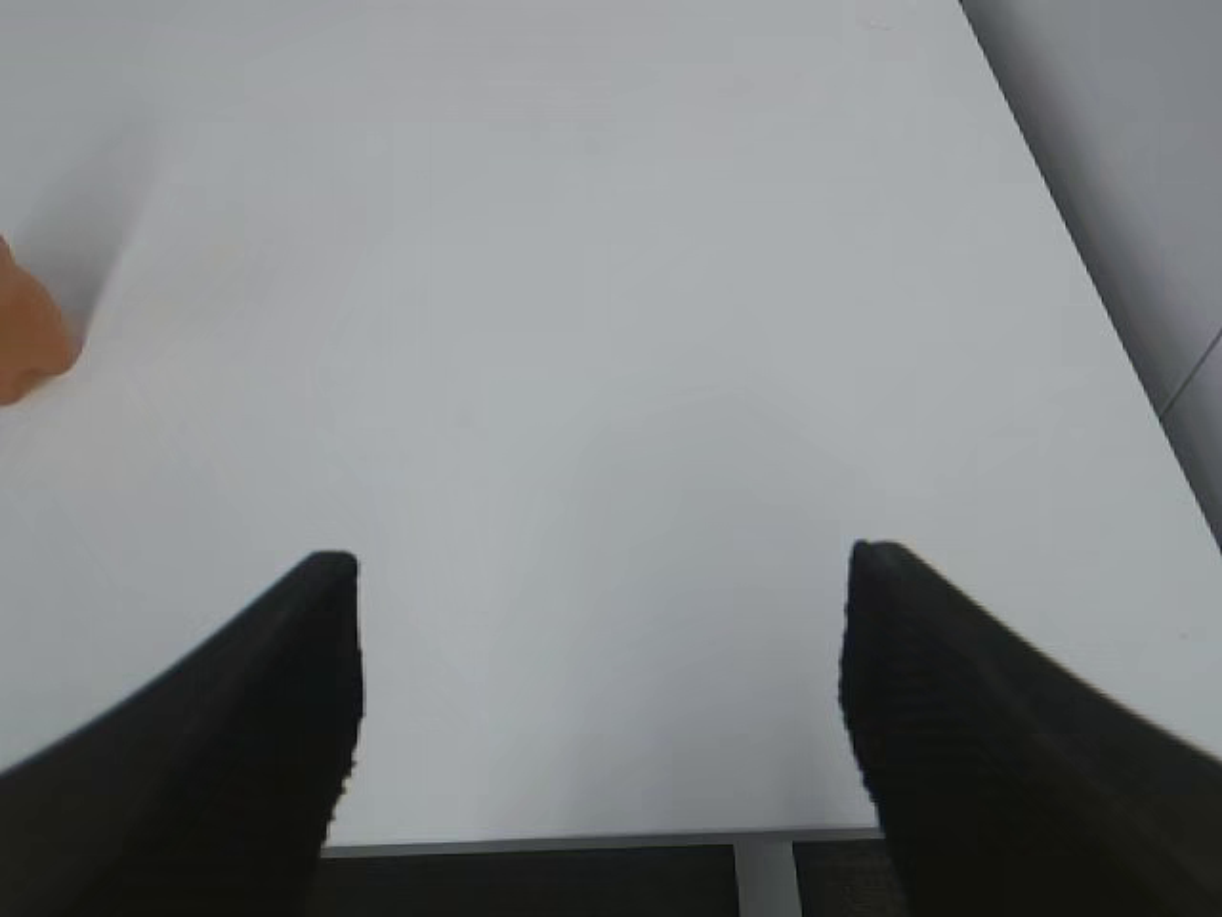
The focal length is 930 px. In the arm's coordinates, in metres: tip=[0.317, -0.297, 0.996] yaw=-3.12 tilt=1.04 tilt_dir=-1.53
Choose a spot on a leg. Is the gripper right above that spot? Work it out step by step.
Leg: at (764, 870)
Going straight down, the gripper lands at: (614, 913)
Offset right in the image ≈ 0.058 m
Offset up in the image ≈ 0.020 m
Image right, in the arm's axes = (cos(yaw), sin(yaw)) = (cos(-3.12), sin(-3.12)) = (-1.000, -0.022)
Image up, in the arm's axes = (-sin(yaw), cos(yaw)) = (0.022, -1.000)
Move = offset right · image right + offset up · image up = 0.058 · (-1.000, -0.022) + 0.020 · (0.022, -1.000) = (-0.058, -0.021) m
New position = tip + move = (0.317, -0.297) + (-0.058, -0.021) = (0.259, -0.318) m
Distance to move = √((-0.058)² + (-0.021)²) = 0.062 m
Lined up (within 0.02 m)? 0.062 ≥ 0.02, so no
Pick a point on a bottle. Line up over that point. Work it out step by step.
Bottle: at (29, 335)
Going straight down, the gripper lands at: (614, 913)
Offset right in the image ≈ -0.258 m
Offset up in the image ≈ 0.231 m
Image right, in the arm's axes = (cos(yaw), sin(yaw)) = (cos(-3.12), sin(-3.12)) = (-1.000, -0.022)
Image up, in the arm's axes = (-sin(yaw), cos(yaw)) = (0.022, -1.000)
Move = offset right · image right + offset up · image up = -0.258 · (-1.000, -0.022) + 0.231 · (0.022, -1.000) = (0.263, -0.225) m
New position = tip + move = (0.317, -0.297) + (0.263, -0.225) = (0.580, -0.522) m
Distance to move = √(0.263² + (-0.225)²) = 0.346 m
Lined up before moving (within 0.02 m)? 0.346 ≥ 0.02, so no
